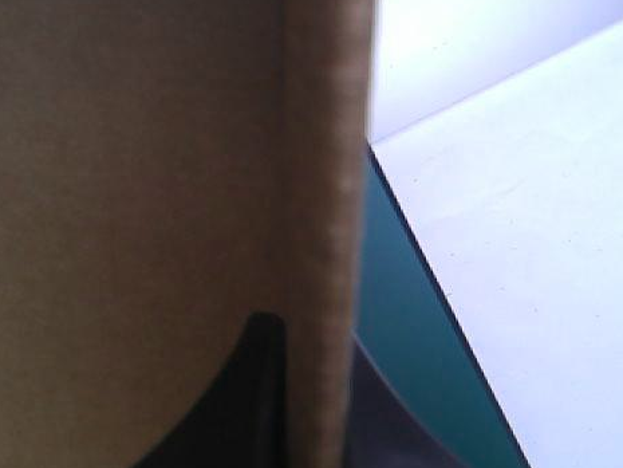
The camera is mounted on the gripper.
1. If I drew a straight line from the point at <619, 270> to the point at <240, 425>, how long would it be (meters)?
0.28 m
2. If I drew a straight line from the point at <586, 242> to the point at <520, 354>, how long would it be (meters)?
0.06 m
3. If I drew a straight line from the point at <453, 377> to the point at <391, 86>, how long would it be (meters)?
0.14 m
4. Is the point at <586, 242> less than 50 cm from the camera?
yes
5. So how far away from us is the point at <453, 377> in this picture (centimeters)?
26 cm
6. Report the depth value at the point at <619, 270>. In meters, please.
0.32 m
